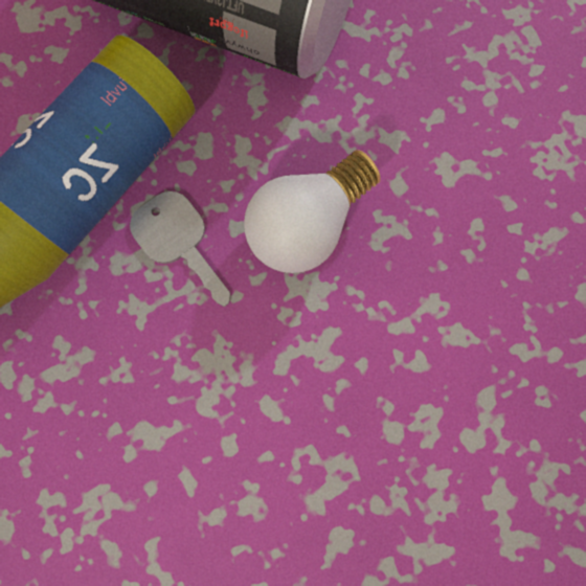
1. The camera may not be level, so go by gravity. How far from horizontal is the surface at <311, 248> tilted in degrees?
52
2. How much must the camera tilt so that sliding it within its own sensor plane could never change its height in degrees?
12
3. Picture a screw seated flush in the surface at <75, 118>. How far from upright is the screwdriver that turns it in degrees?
1
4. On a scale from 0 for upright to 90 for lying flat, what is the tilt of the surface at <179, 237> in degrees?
90
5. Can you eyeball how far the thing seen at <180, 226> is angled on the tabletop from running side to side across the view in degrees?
52
